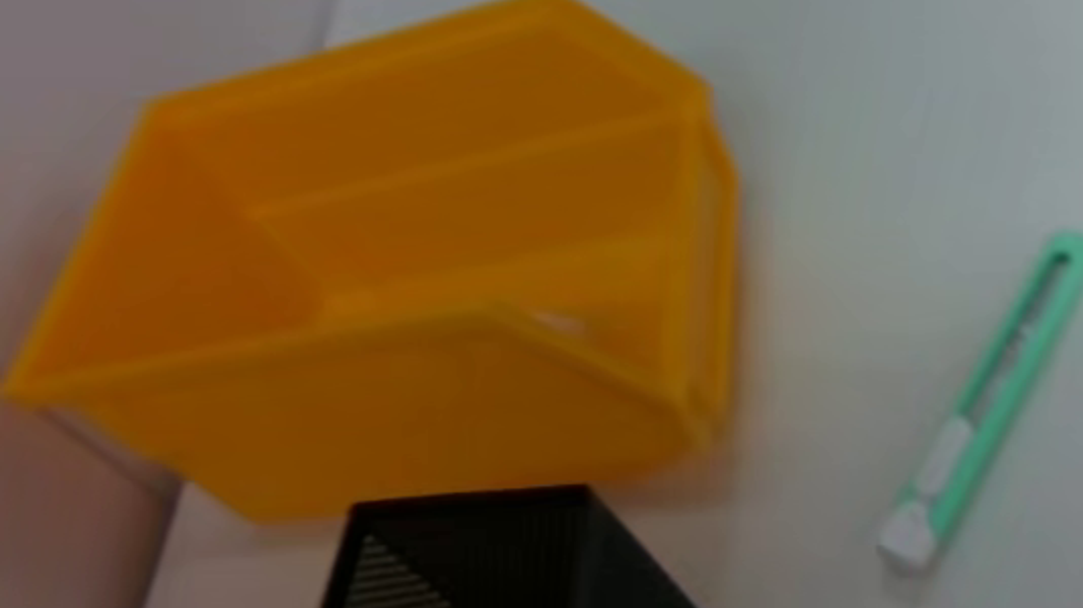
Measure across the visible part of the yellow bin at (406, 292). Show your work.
Actual size ≈ 23.6 cm
Opposite edges: (48, 296), (736, 219)
Size in pixels = sqrt((736 - 48)^2 + (296 - 219)^2) = 692 px
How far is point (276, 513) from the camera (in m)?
0.469
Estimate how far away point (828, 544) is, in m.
0.381
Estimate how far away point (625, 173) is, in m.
0.464
